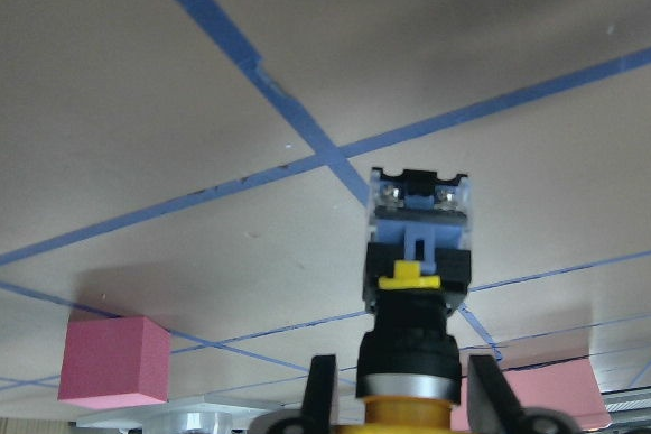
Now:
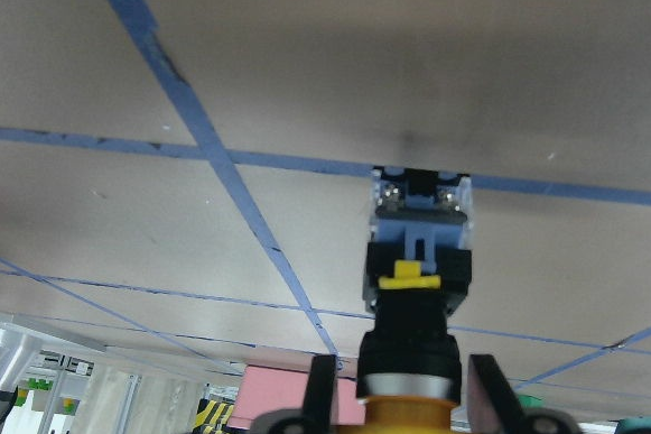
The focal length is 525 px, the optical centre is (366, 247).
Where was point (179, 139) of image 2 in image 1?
[300, 153]
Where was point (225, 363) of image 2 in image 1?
hidden
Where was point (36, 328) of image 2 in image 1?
[224, 402]
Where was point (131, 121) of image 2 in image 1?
[261, 152]
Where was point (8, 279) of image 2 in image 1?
[195, 356]
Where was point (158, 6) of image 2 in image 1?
[261, 40]
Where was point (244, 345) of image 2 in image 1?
hidden
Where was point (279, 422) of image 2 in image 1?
on the gripper
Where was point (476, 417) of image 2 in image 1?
on the gripper
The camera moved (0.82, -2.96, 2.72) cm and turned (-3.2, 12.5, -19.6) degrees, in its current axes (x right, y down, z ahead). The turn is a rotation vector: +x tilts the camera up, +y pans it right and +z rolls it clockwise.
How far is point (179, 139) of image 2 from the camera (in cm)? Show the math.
Same point in image 1: (300, 153)
Lens distortion: small
With the camera's turn undone = (300, 153) rotated by (3.2, -12.5, 19.6) degrees = (223, 80)
Disparity in y = 80 - 139 = -59 px
Pixels from centre = 80 - 247 = -167 px
Depth = (focal length * move down - pixels from centre * move ahead) / disparity = (525 * (-2.96) - (-167) * 2.72) / (-59) = (-1554 - (-454.24)) / (-59) = -1099.76 / (-59) = 18.6 cm
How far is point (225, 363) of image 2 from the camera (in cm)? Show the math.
Same point in image 1: hidden, so can't triangulate
Estimated depth: about 90.9 cm
